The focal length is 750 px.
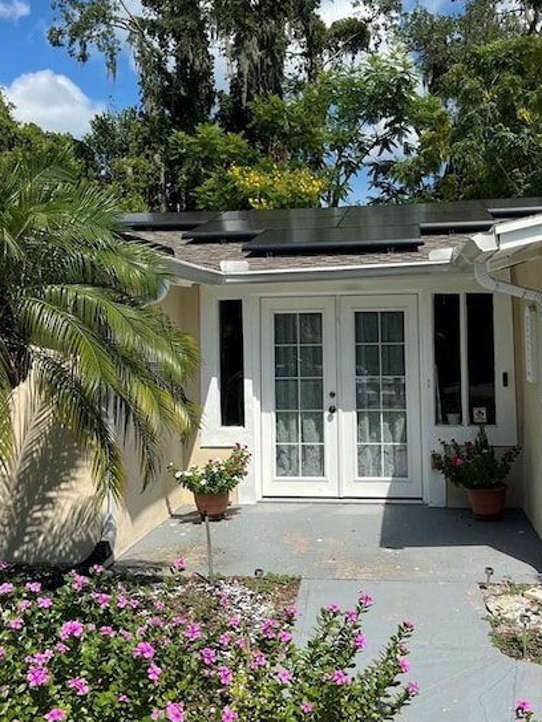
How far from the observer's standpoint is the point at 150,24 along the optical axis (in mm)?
26736

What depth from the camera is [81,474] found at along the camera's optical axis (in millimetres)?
7034

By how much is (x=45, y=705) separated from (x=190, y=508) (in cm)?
575

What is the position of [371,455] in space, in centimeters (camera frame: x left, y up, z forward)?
(-121, -112, 903)

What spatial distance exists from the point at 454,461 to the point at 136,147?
2183 centimetres

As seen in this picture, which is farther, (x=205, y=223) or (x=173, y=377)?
(x=205, y=223)

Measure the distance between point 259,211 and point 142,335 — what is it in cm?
791

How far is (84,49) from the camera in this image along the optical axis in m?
27.3

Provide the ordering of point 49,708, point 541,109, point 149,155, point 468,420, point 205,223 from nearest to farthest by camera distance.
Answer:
point 49,708
point 468,420
point 205,223
point 541,109
point 149,155

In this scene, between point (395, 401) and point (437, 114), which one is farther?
point (437, 114)

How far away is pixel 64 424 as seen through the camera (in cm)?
649

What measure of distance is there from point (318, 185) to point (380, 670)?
19.2 meters

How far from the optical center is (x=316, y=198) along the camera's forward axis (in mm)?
22194

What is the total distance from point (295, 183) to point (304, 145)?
3711 millimetres

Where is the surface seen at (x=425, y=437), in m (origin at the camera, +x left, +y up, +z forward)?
(-1.80, -0.88, 8.71)

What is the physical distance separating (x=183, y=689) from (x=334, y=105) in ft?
77.8

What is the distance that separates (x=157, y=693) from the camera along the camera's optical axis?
359cm

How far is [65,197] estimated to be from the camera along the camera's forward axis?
5567mm

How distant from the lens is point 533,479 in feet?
24.9

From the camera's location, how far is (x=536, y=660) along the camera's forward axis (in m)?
5.00

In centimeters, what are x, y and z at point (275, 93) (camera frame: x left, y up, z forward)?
(-16, 990, 2680)

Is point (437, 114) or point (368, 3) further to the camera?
point (368, 3)

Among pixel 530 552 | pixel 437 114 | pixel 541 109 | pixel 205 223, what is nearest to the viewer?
pixel 530 552
